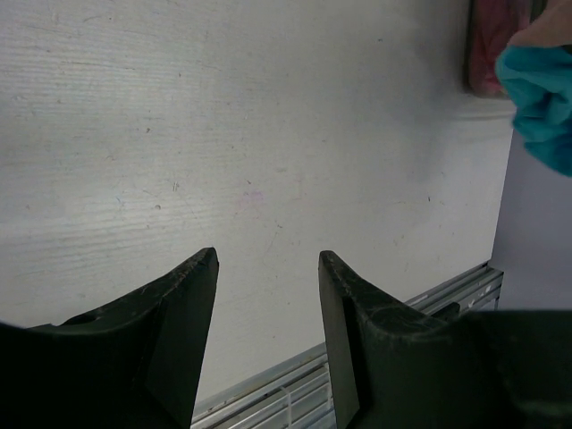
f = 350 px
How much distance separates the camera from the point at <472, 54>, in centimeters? Somewhere near 46.3 cm.
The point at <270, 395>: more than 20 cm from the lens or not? yes
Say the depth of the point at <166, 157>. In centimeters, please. Depth: 25.5 cm.
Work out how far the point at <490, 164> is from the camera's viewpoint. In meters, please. About 0.605 m.
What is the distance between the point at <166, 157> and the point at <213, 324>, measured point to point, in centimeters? Estimated: 15.2 cm.
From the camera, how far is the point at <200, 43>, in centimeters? About 25.2 cm.
